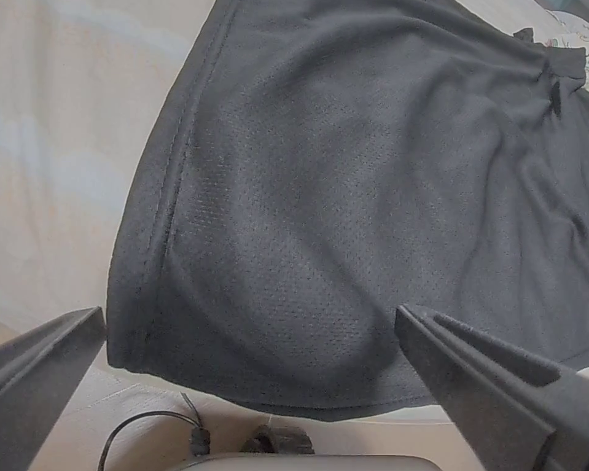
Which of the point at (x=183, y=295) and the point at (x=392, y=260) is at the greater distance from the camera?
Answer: the point at (x=392, y=260)
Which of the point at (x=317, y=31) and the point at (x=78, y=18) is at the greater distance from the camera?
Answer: the point at (x=317, y=31)
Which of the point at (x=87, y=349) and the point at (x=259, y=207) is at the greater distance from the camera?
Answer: the point at (x=259, y=207)
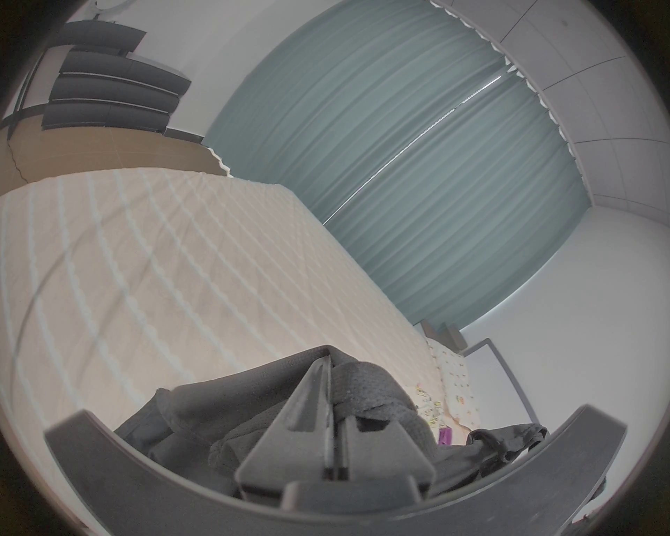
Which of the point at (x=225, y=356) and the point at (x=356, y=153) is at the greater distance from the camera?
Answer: the point at (x=356, y=153)
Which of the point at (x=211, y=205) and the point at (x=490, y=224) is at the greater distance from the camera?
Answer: the point at (x=490, y=224)
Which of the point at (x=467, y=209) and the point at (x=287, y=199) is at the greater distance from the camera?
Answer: the point at (x=467, y=209)
